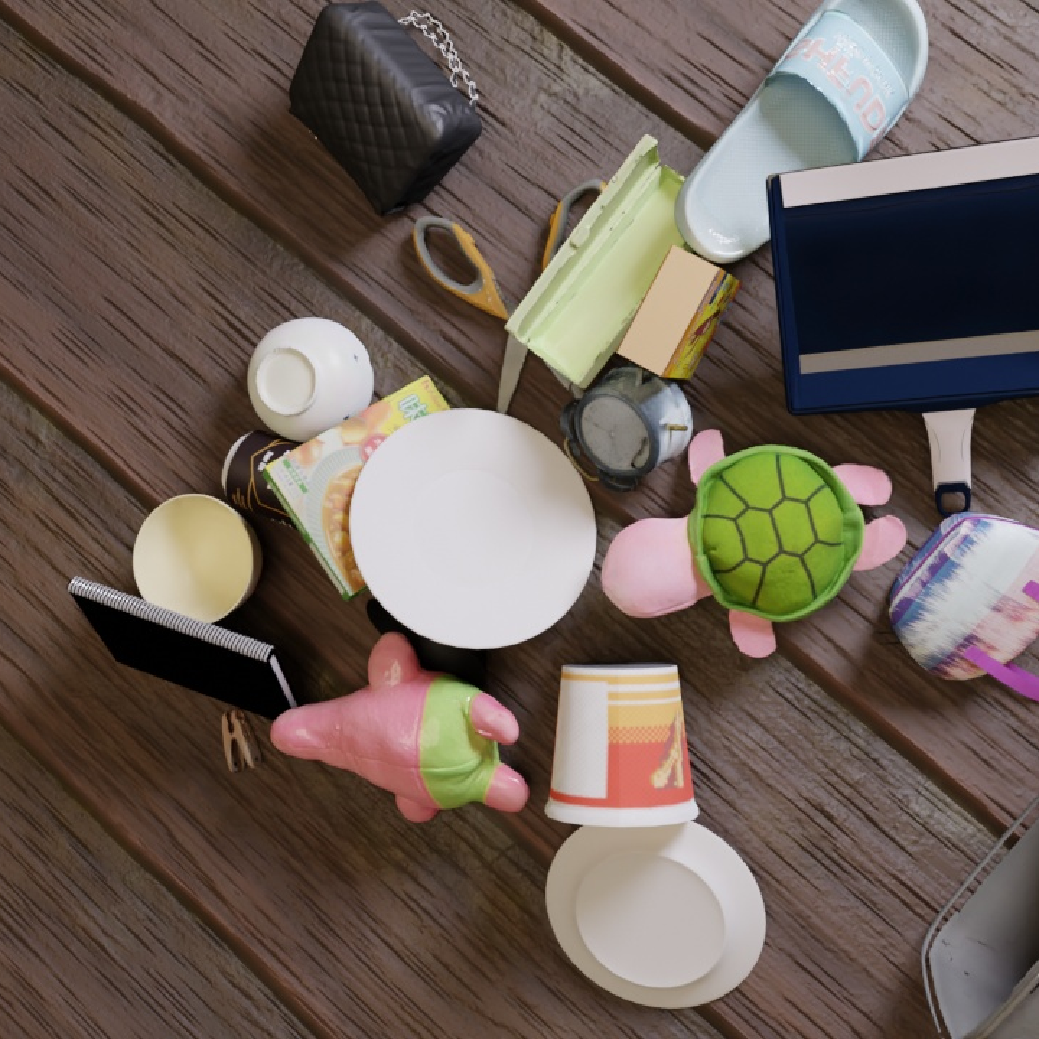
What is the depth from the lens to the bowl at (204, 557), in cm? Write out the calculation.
Opposite edges: (131, 557), (261, 557)
Actual span across the line of sight ≈ 11.9 cm
Apparent span = 261 − 131 = 130 px
Focal length ≈ 1320 px
Depth = focal length × actual span ÷ apparent span = 1320 × 11.9 ÷ 130 = 120.8 cm
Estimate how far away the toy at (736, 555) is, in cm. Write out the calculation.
Opposite edges: (600, 578), (904, 528)
Actual span across the line of sight ≈ 24.5 cm
Apparent span = √((904 − 600)² + (578 − 528)²) = 308 px
Depth = focal length × actual span ÷ apparent span = 1320 × 24.5 ÷ 308 = 105.0 cm
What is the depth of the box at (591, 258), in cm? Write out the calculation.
Opposite edges: (672, 170), (505, 411)
Actual span across the line of sight ≈ 23.5 cm
Apparent span = √((672 − 505)² + (411 − 170)²) = 293 px
Depth = focal length × actual span ÷ apparent span = 1320 × 23.5 ÷ 293 = 105.9 cm
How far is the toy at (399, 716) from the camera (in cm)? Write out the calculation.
Opposite edges: (314, 703), (518, 812)
Actual span across the line of sight ≈ 20.2 cm
Apparent span = √((518 − 314)² + (812 − 703)²) = 231 px
Depth = focal length × actual span ÷ apparent span = 1320 × 20.2 ÷ 231 = 115.4 cm
